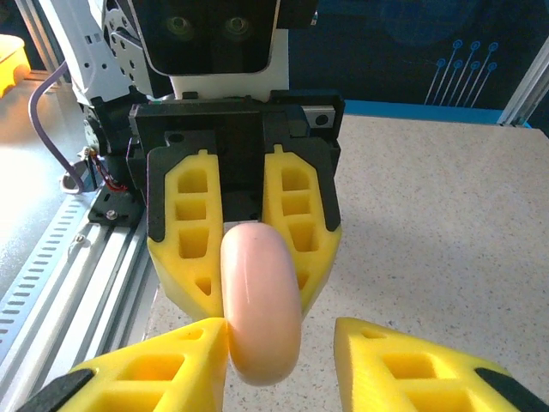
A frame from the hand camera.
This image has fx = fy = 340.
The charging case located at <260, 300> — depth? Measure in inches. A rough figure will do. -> 4 inches
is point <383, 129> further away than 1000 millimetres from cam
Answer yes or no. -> no
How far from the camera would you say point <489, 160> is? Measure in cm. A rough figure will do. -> 63 centimetres
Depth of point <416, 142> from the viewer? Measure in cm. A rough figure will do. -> 65 centimetres
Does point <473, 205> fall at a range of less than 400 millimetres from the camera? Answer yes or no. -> no
